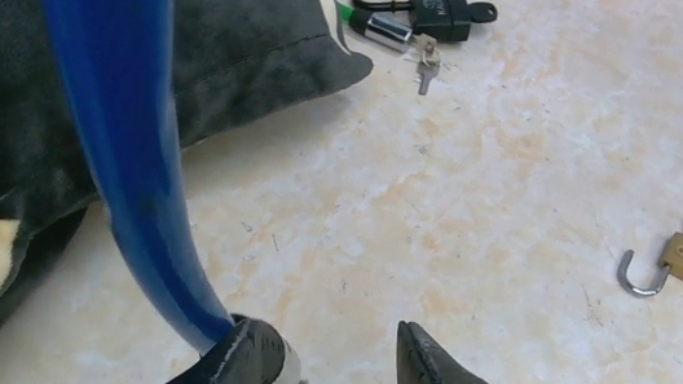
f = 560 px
depth of the black padlock at <443, 14>:
493 millimetres
sideways alignment to the black padlock at <443, 14>:
Right by 101 millimetres
